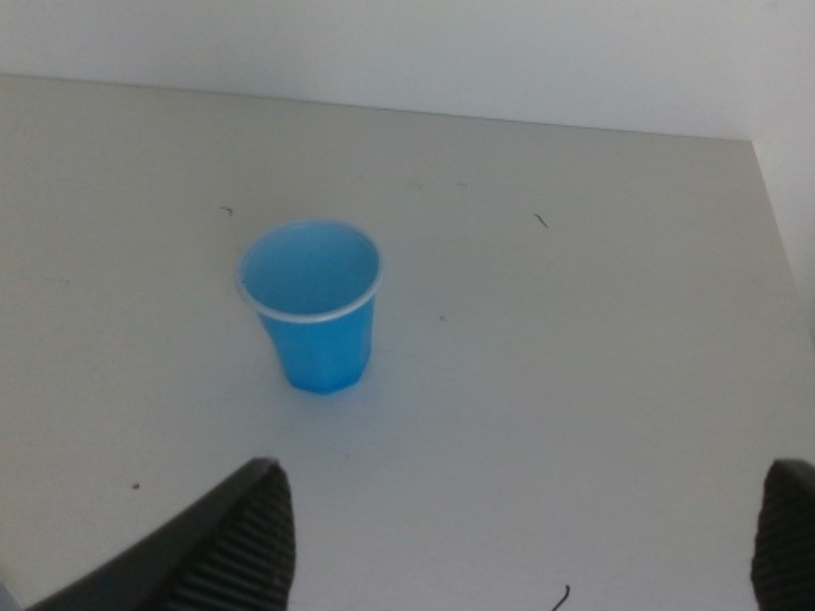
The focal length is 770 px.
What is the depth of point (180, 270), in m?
0.487
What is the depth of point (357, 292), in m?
0.407
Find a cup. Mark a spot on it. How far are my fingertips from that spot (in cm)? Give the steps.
Where the fingertips would meet: pixel (532, 508), depth ≈ 11.9 cm
Cup: pixel (309, 265), depth ≈ 40.9 cm
Ahead = object depth − fingertip depth = 40.9 − 11.9 = 29.0 cm
Right of the fingertips ≈ -10.2 cm
Down from the fingertips ≈ -5.2 cm
Total distance = √(ahead² + right² + down²) = √(29.0² + (-10.2)² + (-5.2)²) = 31.2 cm
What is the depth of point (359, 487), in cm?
39.4
